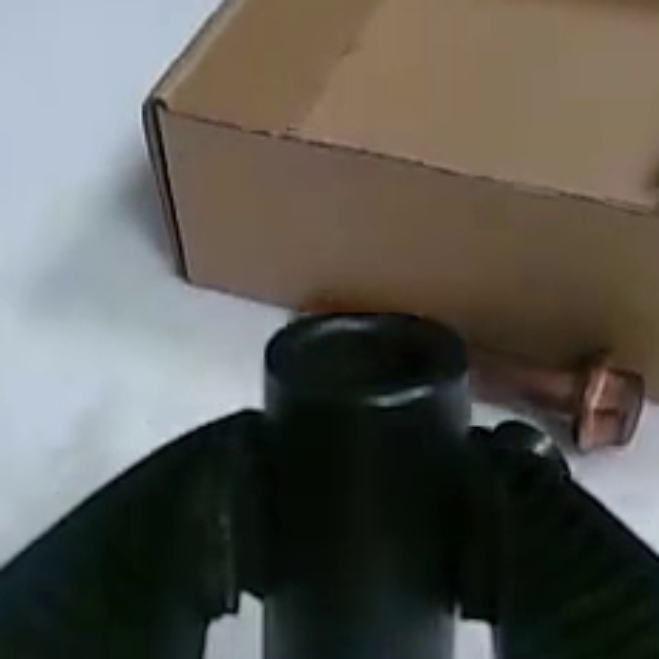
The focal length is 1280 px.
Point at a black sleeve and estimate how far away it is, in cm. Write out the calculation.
Position in the image: (365, 566)
Opposite edges: (259, 521), (463, 528)
Size in pixels = √((463 − 259)² + (528 − 521)²) = 204 px
Real size ≈ 2.1 cm
Distance = focal length × real size / size in pixels = 1280 × 2.1 / 204 = 13.2 cm
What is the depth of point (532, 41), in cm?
36.7
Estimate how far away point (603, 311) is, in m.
0.26
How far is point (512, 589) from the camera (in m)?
0.11
